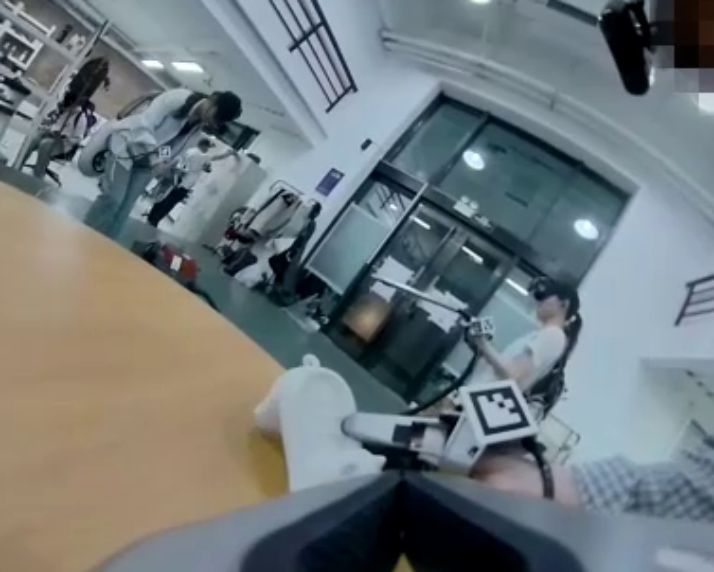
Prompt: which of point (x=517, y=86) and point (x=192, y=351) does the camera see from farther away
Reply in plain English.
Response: Point (x=517, y=86) is farther.

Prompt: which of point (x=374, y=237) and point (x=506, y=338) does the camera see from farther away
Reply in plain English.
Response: Point (x=374, y=237) is farther.

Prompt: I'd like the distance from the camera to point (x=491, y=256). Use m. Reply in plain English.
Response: It's roughly 3.20m from the lens.

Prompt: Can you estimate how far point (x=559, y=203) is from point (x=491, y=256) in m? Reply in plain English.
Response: 1.14m or so.

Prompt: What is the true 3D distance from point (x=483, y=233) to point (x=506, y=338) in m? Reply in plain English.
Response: Roughly 1.27m in a straight line.

